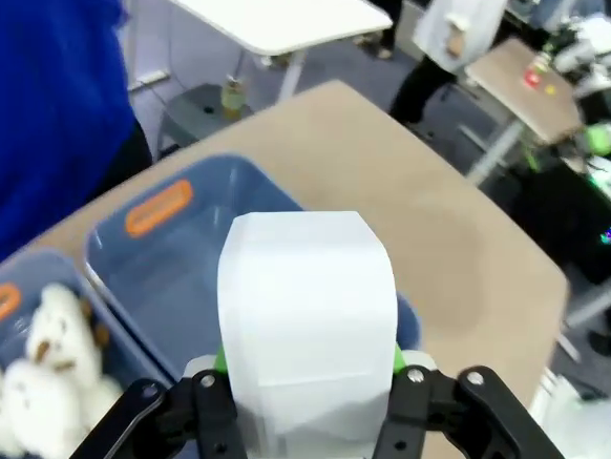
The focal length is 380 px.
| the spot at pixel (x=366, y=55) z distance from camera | 103.4in |
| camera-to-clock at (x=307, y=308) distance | 3.8in |
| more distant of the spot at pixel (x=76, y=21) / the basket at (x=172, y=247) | the basket at (x=172, y=247) |
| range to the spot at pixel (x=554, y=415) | 22.8in |
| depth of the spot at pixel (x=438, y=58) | 63.6in |
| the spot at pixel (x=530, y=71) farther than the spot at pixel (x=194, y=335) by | 42.9in |
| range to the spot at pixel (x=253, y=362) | 3.9in |
